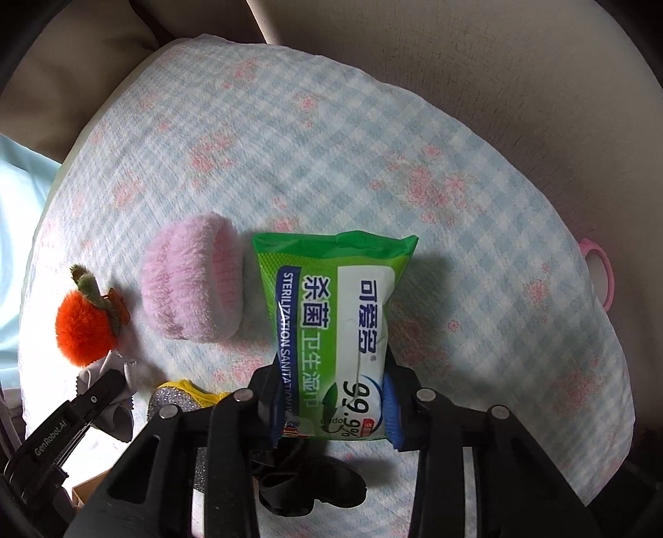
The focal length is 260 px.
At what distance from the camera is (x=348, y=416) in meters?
0.090

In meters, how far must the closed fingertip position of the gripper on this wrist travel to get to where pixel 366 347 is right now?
0.042

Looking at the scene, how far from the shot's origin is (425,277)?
0.454 feet

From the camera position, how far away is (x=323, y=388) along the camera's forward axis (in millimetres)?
90

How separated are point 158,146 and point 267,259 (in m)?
0.211

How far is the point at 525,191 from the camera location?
0.122 metres

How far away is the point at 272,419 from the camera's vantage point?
2.79 inches

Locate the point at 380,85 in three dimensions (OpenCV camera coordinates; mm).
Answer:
(35, -147, 143)

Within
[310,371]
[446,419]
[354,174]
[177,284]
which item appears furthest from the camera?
[354,174]

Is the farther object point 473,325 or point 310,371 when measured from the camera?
point 473,325

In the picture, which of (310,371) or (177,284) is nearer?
(310,371)

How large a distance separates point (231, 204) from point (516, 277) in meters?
0.194

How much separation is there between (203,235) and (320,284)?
0.076 m

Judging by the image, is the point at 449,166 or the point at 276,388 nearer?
the point at 276,388

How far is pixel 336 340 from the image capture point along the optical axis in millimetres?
91

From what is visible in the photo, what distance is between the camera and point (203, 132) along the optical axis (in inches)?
6.83

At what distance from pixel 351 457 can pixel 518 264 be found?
0.161m

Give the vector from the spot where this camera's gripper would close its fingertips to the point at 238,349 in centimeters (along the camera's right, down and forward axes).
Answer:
(-6.3, 0.7, 2.6)

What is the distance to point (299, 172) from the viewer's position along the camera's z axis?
0.155 metres

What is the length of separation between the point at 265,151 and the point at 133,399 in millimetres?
257

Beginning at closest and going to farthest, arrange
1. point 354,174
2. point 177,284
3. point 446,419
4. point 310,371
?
point 446,419 < point 310,371 < point 177,284 < point 354,174

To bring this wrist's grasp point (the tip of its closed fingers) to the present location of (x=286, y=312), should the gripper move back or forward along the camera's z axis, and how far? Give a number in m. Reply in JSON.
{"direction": "back", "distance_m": 0.036}

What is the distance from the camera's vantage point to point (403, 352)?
0.450 ft

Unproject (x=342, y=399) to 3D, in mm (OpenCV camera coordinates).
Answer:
(4, 44, 89)

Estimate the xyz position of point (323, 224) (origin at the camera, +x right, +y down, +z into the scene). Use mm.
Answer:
(-6, -36, 150)

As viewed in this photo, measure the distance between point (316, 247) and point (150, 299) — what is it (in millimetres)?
103

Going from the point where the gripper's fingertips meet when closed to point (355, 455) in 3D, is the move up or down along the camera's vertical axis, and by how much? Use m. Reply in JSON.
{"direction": "down", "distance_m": 0.074}
